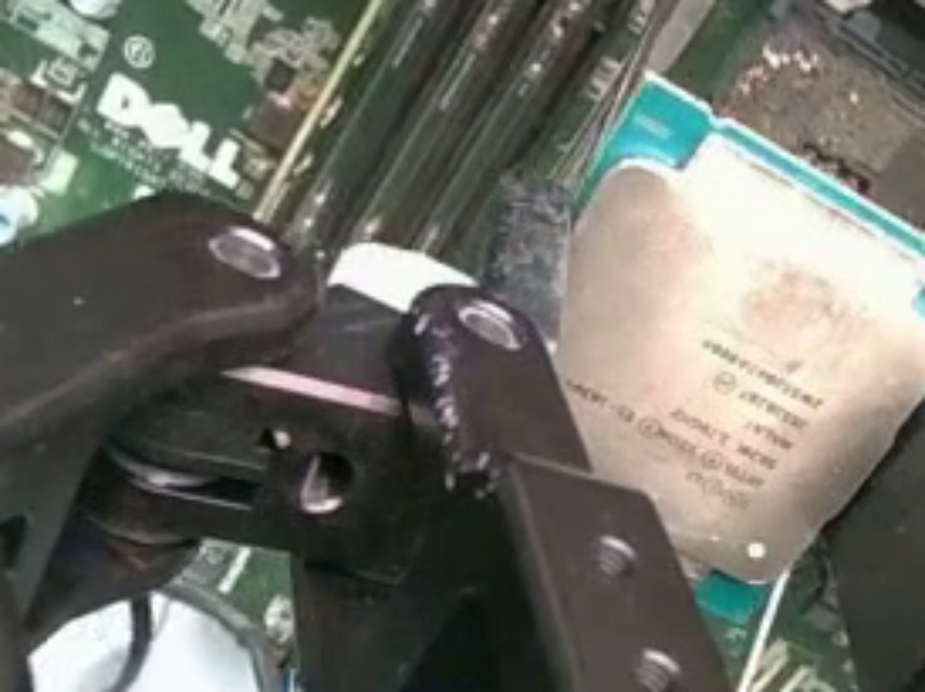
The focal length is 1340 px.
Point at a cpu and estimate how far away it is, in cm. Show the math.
Pixel: (778, 376)
Edge pixels: (578, 211), (877, 464)
Size in pixels = √((877 − 578)² + (464 − 211)²) = 392 px
Actual size ≈ 4.3 cm
Depth = focal length × actual size / size in pixels = 1340 × 4.3 / 392 = 14.7 cm
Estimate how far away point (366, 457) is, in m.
0.104
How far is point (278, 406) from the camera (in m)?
0.100
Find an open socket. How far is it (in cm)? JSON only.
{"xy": [896, 123], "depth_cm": 23.0}
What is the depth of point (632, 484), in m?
0.149
